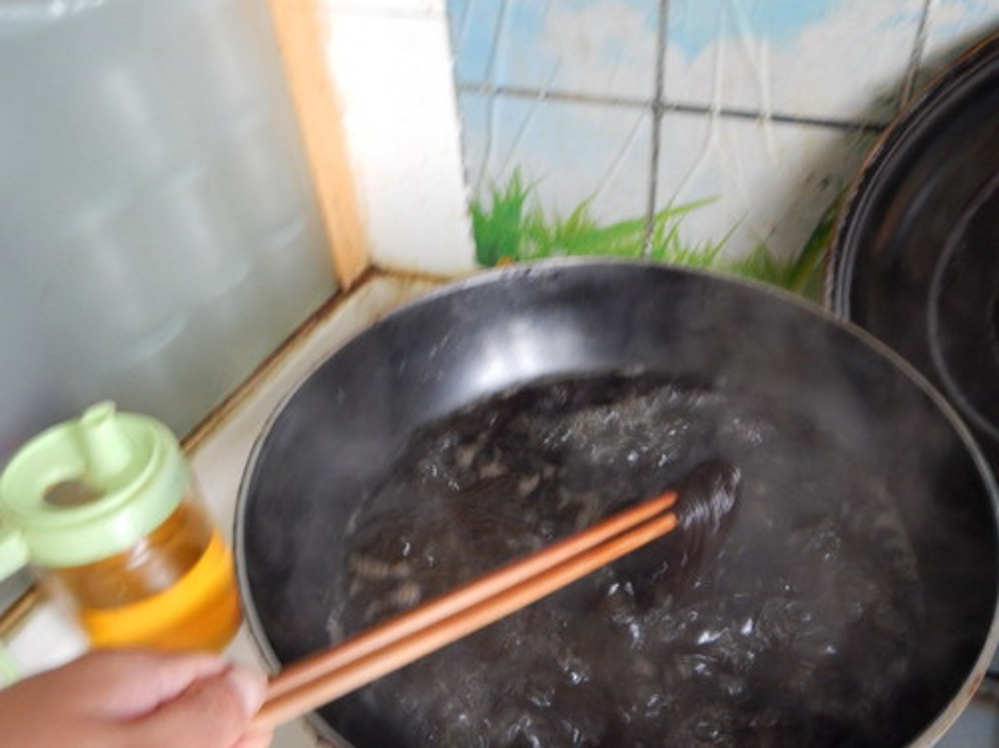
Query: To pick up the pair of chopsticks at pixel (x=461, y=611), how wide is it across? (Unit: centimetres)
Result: 1.7 centimetres
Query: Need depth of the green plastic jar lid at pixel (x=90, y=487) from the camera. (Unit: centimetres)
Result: 52.6 centimetres
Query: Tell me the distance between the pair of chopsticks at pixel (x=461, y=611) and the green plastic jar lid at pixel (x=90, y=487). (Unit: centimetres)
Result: 18.0 centimetres
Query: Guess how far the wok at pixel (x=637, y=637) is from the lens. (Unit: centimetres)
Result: 54.4 centimetres
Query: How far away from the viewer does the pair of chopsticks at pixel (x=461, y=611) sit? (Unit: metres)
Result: 0.478 metres
